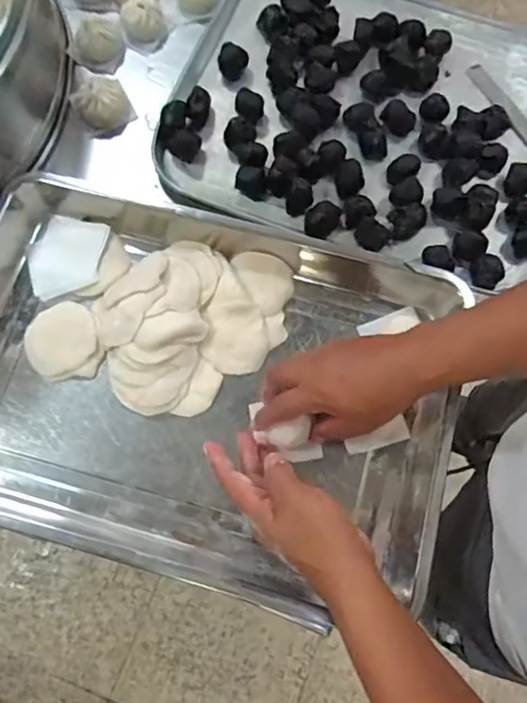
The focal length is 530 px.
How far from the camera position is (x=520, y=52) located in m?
0.667

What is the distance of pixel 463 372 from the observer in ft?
1.362

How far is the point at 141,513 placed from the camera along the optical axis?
499 millimetres

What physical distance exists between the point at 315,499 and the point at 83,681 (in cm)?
110.8

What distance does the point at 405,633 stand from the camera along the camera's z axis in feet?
1.184

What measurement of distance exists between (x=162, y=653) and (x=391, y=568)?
942 mm

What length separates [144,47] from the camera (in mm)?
666

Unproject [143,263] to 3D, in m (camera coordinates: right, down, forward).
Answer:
(-0.124, -0.090, 0.552)

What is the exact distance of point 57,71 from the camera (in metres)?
0.644

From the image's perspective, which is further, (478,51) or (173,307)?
(478,51)

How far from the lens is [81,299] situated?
0.560 m

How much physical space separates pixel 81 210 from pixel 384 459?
408 mm

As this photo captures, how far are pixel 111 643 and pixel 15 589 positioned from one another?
0.267 metres

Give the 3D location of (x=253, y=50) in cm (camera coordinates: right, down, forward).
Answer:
(-1.2, -35.9, 65.4)

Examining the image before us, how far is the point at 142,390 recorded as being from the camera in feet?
1.698

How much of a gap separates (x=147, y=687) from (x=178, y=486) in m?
0.944

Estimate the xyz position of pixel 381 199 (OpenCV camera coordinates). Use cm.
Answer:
(13.0, -16.7, 59.7)

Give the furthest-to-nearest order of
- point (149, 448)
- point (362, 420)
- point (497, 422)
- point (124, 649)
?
1. point (124, 649)
2. point (497, 422)
3. point (149, 448)
4. point (362, 420)

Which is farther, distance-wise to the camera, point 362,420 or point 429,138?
point 429,138

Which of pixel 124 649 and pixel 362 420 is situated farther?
pixel 124 649

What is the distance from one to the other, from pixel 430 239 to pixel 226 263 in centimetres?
22.7

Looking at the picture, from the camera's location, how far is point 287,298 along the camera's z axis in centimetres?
56.4

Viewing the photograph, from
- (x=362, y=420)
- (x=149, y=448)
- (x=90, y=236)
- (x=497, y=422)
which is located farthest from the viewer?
(x=497, y=422)
